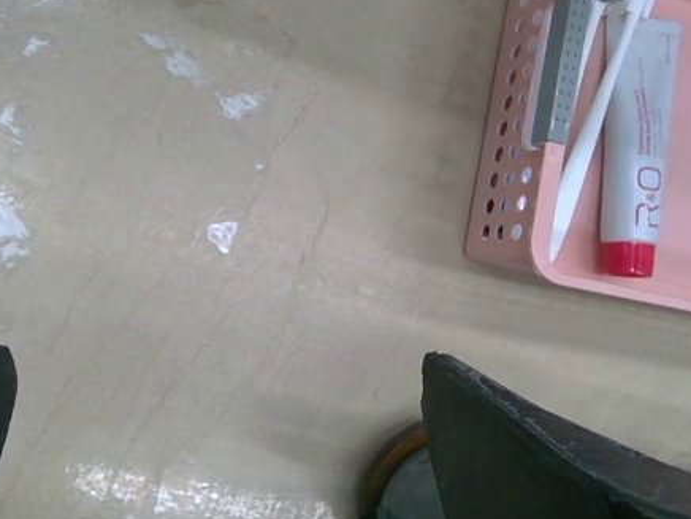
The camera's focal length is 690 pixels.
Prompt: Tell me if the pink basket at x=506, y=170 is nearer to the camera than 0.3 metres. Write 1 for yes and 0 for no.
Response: 0

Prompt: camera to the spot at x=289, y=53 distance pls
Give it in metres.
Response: 0.37 metres

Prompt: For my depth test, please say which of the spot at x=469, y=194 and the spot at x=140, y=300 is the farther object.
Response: the spot at x=469, y=194

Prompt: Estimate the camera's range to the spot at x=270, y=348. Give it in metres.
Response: 0.37 metres

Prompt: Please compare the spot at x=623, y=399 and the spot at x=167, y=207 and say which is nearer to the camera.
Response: the spot at x=167, y=207

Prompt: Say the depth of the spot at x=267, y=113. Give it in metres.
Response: 0.37 metres

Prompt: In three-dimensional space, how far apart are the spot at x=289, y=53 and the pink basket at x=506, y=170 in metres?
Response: 0.13 metres

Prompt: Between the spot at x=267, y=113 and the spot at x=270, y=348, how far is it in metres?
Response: 0.13 metres

